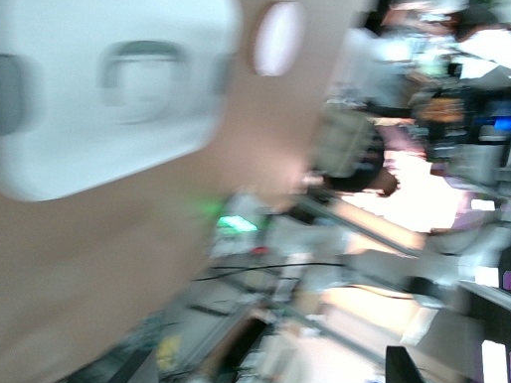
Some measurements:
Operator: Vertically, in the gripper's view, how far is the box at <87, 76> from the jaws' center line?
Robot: Just 17.0 cm up.
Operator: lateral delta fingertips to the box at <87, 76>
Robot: Just about 19.0 cm to the left.
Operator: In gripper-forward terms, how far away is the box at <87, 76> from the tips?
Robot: 21.5 cm along the approach axis.
